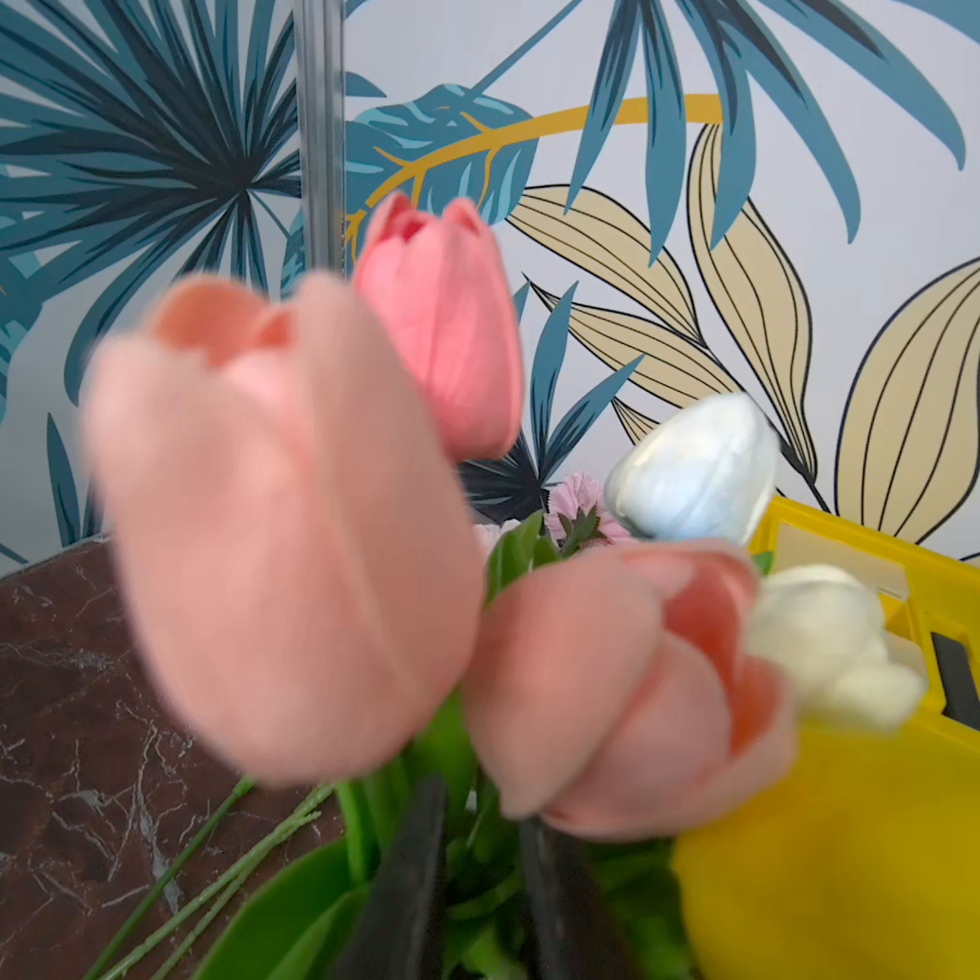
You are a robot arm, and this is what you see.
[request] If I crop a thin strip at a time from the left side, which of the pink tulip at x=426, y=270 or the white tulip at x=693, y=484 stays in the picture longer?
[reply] the white tulip
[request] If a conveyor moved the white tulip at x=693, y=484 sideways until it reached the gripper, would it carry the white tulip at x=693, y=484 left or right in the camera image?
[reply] left
